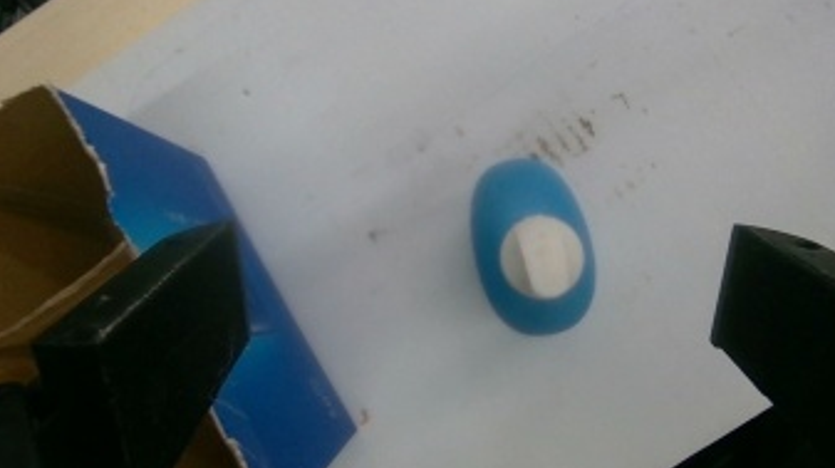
How wide is the white cap where the fingers would close on it? Tell me briefly.
Somewhere near 1.3 inches.
Report the depth value at the box. Answer in a sentence.
The depth is 13.8 inches.
